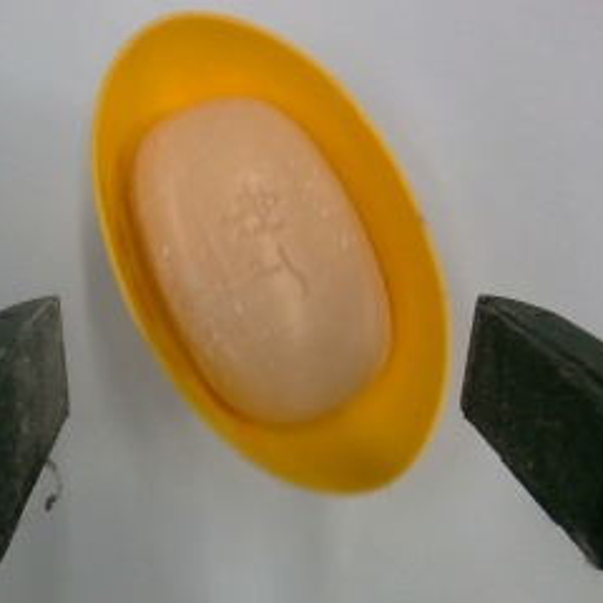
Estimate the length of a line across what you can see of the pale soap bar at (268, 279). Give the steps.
Real span: about 10.4 cm
Endpoints: (194, 104), (326, 413)
Span in pixels = sqrt((326 - 194)^2 + (413 - 104)^2) = 336 px
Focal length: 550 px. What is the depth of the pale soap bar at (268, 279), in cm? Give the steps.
Distance from the camera = focal length * real span / span in pixels = 550 * 10.4 / 336 = 17.0 cm
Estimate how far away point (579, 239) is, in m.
0.195
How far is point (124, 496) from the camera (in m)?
0.176
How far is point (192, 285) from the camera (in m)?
0.156
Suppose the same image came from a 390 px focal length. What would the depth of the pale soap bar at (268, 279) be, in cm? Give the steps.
Distance from the camera = focal length * real span / span in pixels = 390 * 10.4 / 336 = 12.1 cm
